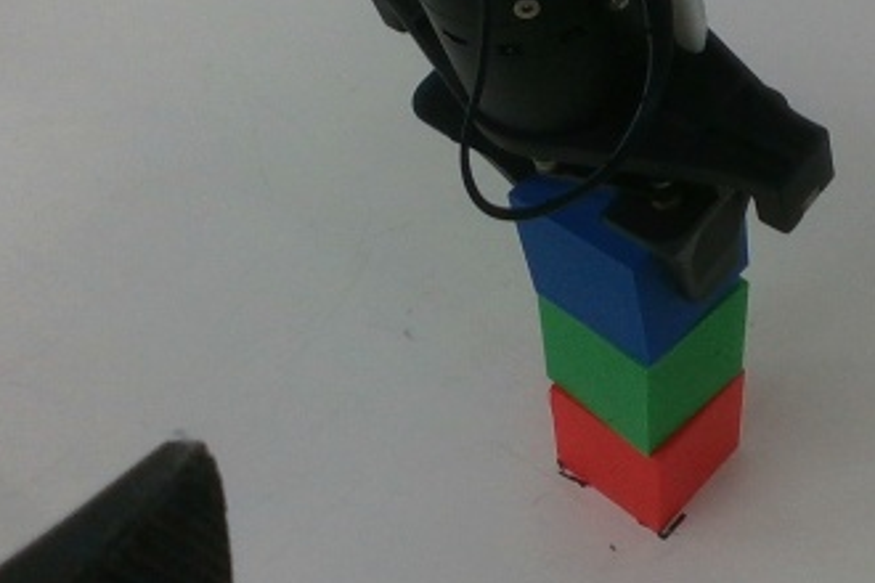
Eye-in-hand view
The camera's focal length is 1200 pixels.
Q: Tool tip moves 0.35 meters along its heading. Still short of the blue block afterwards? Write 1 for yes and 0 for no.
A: 0
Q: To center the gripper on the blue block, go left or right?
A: right
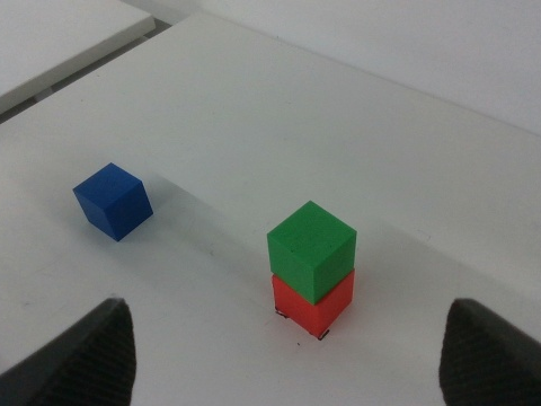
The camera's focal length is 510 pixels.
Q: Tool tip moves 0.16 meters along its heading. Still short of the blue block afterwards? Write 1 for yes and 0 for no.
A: 1
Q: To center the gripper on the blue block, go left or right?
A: left
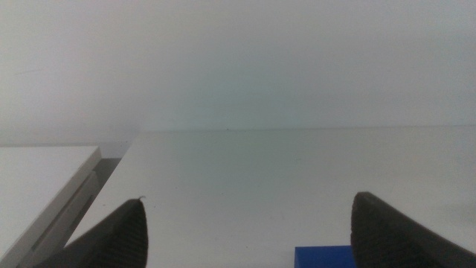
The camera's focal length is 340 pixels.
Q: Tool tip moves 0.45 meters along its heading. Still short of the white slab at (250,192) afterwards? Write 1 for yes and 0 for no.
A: 0
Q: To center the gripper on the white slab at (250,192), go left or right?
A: right
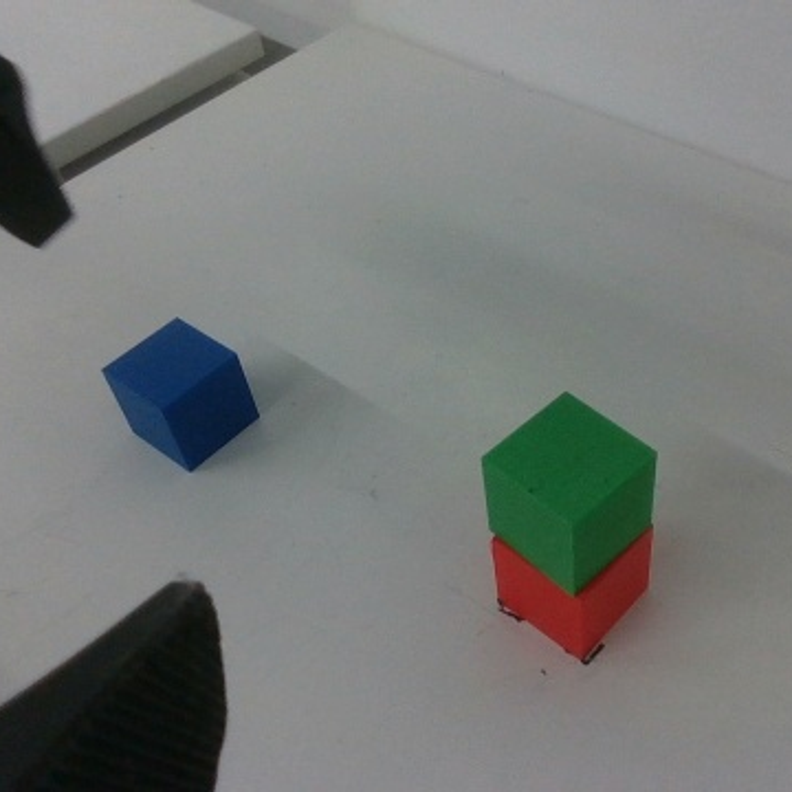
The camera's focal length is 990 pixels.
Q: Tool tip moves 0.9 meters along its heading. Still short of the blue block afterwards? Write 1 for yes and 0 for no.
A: 0
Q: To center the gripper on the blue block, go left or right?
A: left
